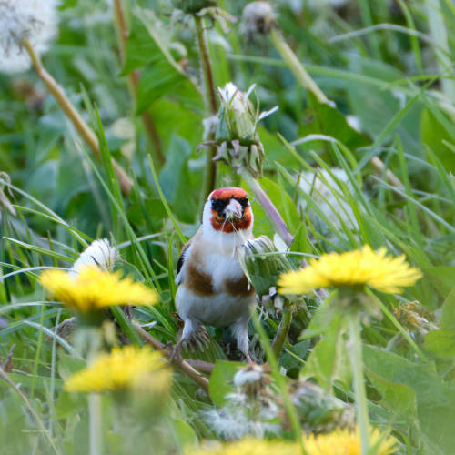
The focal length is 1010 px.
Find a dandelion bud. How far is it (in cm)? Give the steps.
Pixel: (239, 130)
Edge pixels: (231, 82), (254, 176)
Size in the image = sqrt((254 - 231)^2 + (176 - 82)^2) = 97 px
Actual size: about 4.5 cm
Depth = focal length * actual size / size in the image = 1010 * 4.5 / 97 = 46.9 cm
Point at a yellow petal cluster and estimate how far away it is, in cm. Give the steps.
Pixel: (351, 273)
Edge pixels: (278, 280), (417, 269)
Size in the image = sqrt((417 - 278)^2 + (280 - 269)^2) = 139 px
Actual size: about 4.8 cm
Depth = focal length * actual size / size in the image = 1010 * 4.8 / 139 = 34.9 cm
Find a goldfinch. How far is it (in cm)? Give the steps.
Pixel: (217, 269)
Edge pixels: (213, 326), (226, 187)
Size in the image = sqrt((226 - 213)^2 + (326 - 187)^2) = 140 px
Actual size: about 6.9 cm
Depth = focal length * actual size / size in the image = 1010 * 6.9 / 140 = 49.8 cm
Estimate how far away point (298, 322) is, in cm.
47.0
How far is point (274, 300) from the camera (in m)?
0.435
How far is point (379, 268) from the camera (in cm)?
34.5
